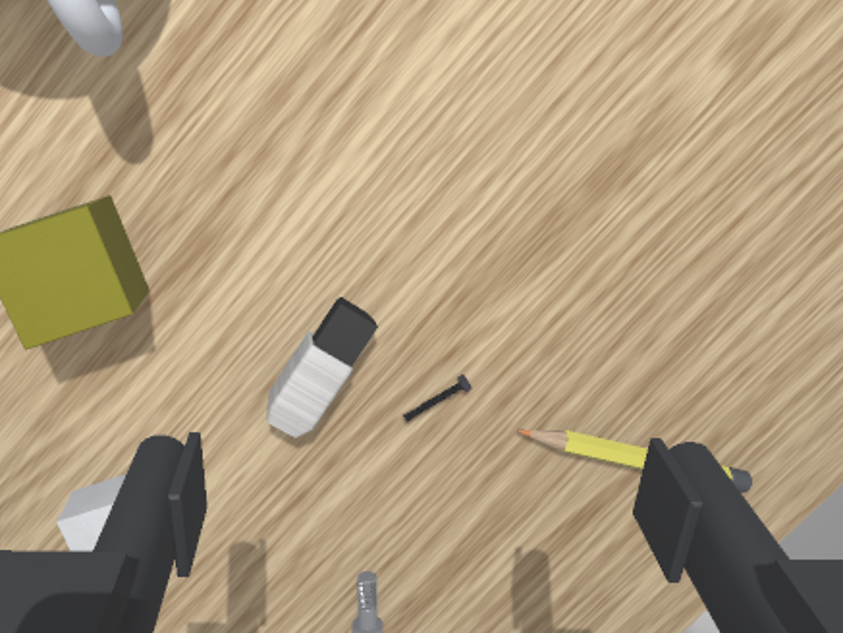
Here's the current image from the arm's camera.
Query: How far are you from the bolt at 438,398? Measure from the fingertips. In centimetres, please.
Result: 14.0 centimetres.
Query: If you want to line up with the plug at 319,369, is it a left or a right move?
Result: Left.
Query: Give the straight-line distance between the bolt at 367,612 and the tool tip. In centimetres, please.
Result: 17.7 centimetres.
